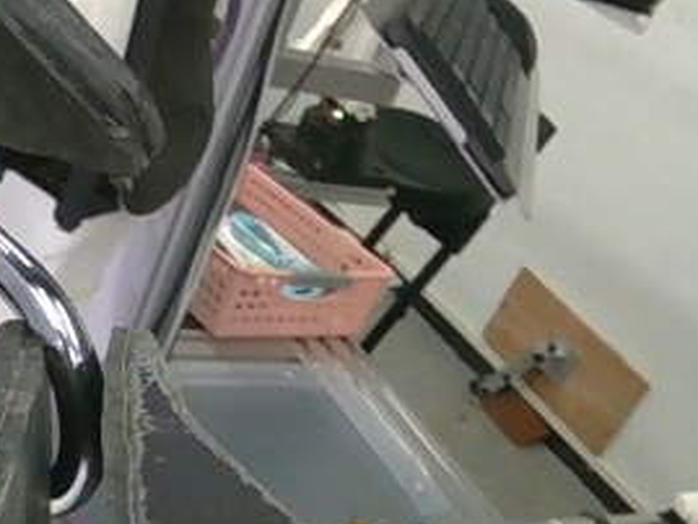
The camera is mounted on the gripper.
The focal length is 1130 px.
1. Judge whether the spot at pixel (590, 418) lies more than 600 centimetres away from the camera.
nope
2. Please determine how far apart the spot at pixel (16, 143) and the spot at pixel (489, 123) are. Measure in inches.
~25.8 inches
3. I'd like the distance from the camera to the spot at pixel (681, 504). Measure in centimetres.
~112.2 centimetres
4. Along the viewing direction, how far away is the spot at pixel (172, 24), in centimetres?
~42.2 centimetres
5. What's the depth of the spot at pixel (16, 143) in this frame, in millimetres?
~167 millimetres
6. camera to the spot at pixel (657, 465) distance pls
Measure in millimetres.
~2679 millimetres
